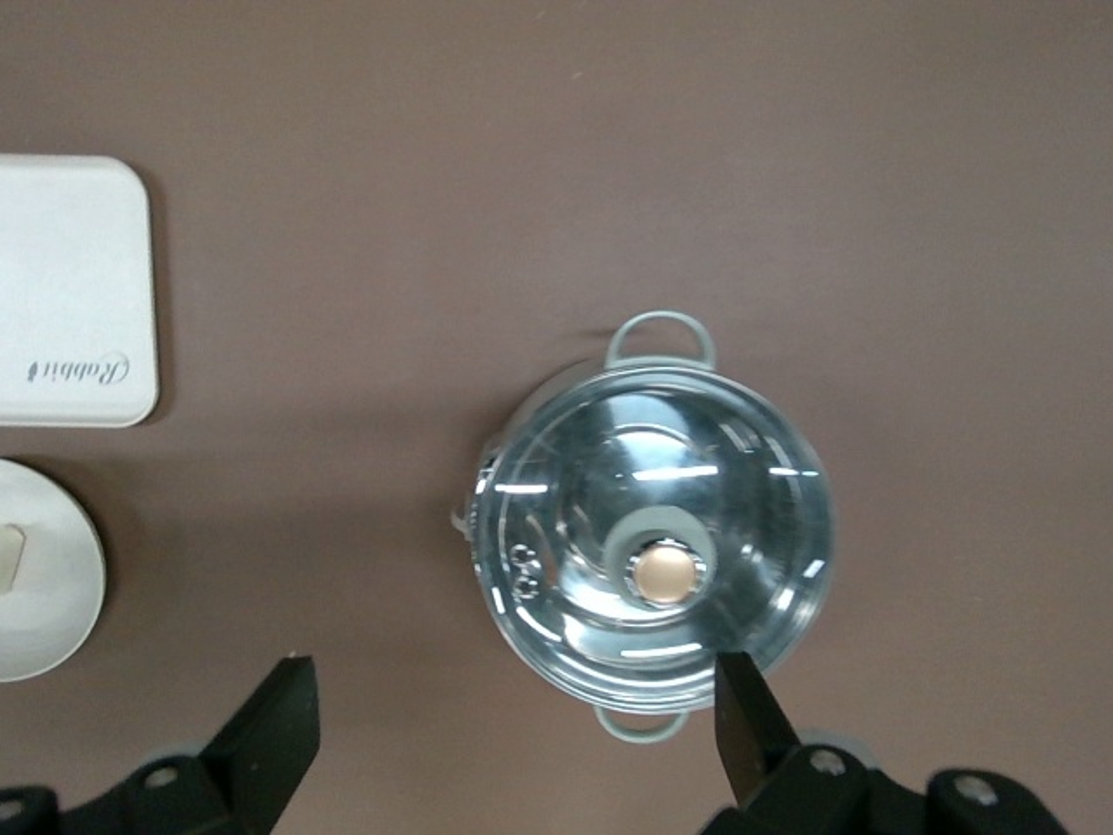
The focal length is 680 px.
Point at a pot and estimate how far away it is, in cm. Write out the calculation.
Position in the image: (647, 522)
Endpoints: (516, 652), (780, 415)
Span in the image = sqrt((780 - 516)^2 + (652 - 415)^2) = 355 px
Actual span: about 24.0 cm
Depth = focal length * actual span / span in the image = 680 * 24.0 / 355 = 46.0 cm
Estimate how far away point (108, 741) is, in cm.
61.3
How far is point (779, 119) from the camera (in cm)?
53.9
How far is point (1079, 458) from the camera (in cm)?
57.2
